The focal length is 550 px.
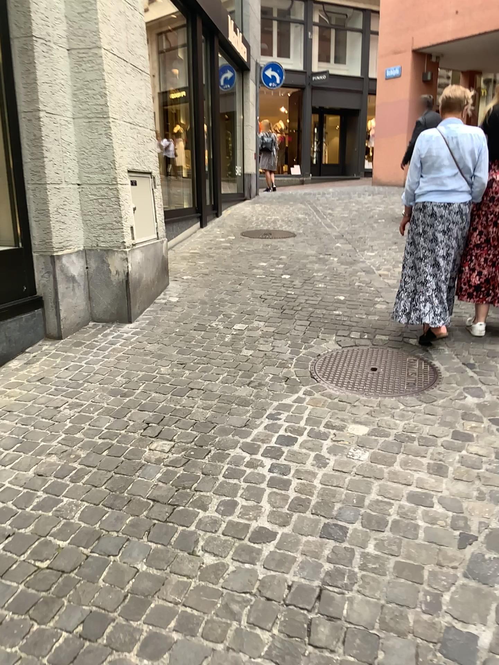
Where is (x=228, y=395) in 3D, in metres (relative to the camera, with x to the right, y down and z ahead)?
(-0.10, 0.37, 2.94)

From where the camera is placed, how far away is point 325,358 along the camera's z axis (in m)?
3.35

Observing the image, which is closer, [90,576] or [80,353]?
[90,576]

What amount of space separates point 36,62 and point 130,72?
0.85m

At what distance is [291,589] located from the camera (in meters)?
1.70

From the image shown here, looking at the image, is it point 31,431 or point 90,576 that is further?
point 31,431

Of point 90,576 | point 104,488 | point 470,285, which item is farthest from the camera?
point 470,285

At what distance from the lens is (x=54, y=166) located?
3.60 metres

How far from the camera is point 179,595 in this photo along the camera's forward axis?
170 cm

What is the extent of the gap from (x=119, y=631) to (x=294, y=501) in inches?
30.7

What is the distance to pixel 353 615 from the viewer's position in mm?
1609

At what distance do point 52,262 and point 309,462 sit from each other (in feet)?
7.52

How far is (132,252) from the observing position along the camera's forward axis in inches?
165

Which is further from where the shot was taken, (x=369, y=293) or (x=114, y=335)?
(x=369, y=293)

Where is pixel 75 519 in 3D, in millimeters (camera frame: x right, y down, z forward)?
(-637, 716, 2039)

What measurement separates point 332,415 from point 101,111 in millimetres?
2634

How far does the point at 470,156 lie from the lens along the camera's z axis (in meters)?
3.26

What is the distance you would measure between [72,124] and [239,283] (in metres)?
1.90

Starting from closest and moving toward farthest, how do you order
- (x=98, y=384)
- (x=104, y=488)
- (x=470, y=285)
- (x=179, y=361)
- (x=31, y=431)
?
(x=104, y=488)
(x=31, y=431)
(x=98, y=384)
(x=179, y=361)
(x=470, y=285)

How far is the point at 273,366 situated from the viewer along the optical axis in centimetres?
327

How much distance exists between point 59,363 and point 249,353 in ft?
3.82

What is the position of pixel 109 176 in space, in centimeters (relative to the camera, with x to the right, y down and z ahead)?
(-99, -106, 395)

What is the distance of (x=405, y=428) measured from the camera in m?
2.55
